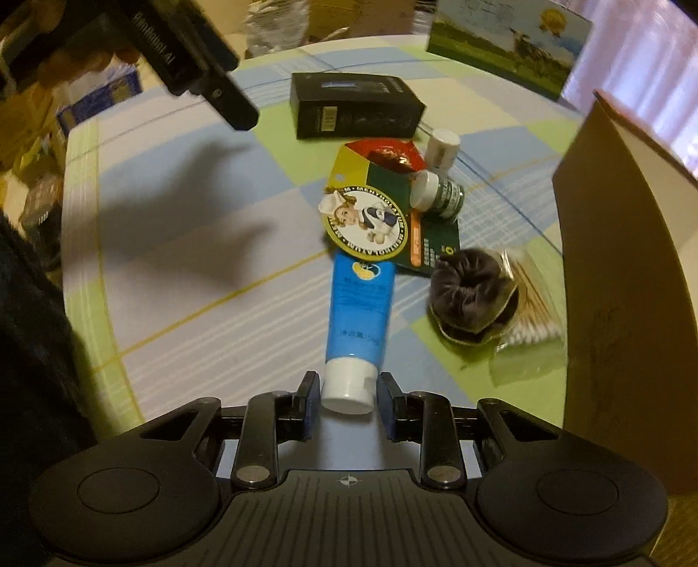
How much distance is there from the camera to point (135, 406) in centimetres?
15.4

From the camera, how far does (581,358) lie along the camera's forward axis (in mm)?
181

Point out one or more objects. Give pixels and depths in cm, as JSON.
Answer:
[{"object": "table", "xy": [191, 279], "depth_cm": 19.9}, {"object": "green-and-yellow card", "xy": [384, 217], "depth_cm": 21.8}, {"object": "small green bottle", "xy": [438, 194], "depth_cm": 22.4}, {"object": "brown box", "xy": [628, 279], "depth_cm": 14.7}]

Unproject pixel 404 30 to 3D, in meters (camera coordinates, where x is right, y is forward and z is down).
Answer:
(0.238, 1.005, -1.151)

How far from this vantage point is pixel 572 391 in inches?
7.10

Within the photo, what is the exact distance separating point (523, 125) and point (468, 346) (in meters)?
0.364

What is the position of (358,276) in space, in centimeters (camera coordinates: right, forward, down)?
(0.7, 19.3, -1.6)

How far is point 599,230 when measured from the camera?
0.634ft

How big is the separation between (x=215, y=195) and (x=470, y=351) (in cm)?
22.2

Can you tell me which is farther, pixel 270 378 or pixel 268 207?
pixel 268 207

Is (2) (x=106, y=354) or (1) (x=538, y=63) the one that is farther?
(1) (x=538, y=63)

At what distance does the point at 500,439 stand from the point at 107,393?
203mm

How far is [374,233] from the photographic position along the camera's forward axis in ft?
0.692

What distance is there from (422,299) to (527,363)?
8.5 centimetres

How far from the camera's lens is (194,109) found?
0.307m

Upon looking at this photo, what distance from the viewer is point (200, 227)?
0.725 feet

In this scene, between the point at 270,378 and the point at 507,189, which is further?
the point at 507,189

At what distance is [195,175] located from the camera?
249 millimetres
